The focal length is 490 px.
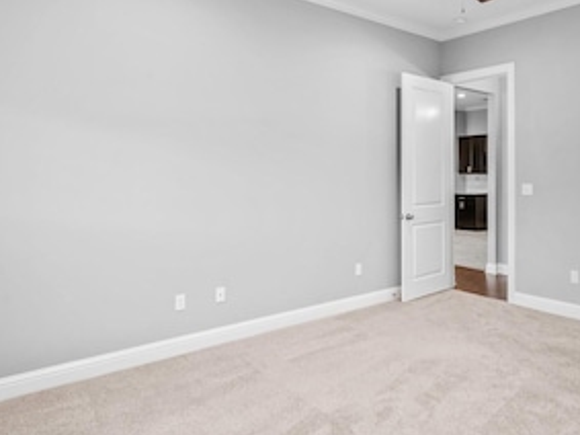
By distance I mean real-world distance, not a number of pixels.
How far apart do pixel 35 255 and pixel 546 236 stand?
3850 millimetres

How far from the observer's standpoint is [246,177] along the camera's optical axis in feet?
13.1

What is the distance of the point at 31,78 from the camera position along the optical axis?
3.23 m

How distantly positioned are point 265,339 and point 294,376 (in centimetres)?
75

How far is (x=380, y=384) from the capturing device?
9.93 feet

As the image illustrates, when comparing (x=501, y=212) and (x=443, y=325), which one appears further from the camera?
(x=501, y=212)

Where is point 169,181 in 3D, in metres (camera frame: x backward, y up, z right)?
(-3.69, 0.28, -0.77)

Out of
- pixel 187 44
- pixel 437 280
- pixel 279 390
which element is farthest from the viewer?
pixel 437 280

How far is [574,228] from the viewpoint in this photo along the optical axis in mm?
3893

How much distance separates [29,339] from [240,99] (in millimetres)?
2017

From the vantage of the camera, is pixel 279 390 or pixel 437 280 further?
pixel 437 280

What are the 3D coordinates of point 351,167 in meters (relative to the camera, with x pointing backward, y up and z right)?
(-4.53, 0.48, 0.62)

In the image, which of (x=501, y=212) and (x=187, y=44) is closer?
(x=187, y=44)

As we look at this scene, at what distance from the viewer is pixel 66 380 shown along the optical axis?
11.4 ft

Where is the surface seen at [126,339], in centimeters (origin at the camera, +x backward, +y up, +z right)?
(-364, -76, -99)

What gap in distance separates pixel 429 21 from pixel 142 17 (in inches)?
106

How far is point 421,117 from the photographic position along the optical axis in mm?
4706

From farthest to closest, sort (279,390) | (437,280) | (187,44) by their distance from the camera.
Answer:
(437,280), (187,44), (279,390)

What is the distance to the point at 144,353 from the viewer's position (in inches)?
145

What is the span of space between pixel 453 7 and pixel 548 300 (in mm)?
2847

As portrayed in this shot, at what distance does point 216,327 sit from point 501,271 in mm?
3743

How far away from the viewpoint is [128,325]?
143 inches

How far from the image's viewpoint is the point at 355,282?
4.64m
